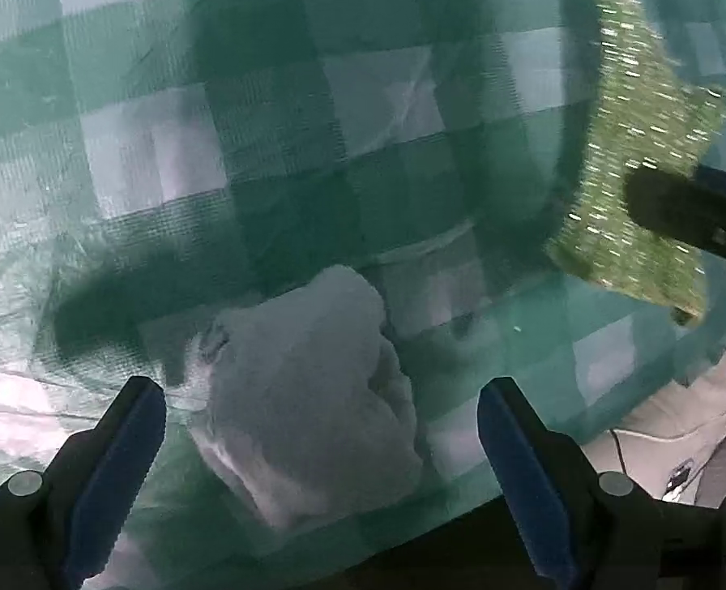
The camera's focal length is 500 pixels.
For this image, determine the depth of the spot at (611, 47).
5.1 inches.
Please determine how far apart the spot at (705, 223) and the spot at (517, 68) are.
3.3 inches.
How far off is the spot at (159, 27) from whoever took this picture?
4.4 inches.
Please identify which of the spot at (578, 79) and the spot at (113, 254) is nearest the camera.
The spot at (113, 254).
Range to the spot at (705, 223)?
4.7 inches.
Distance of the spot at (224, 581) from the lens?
5.8 inches.
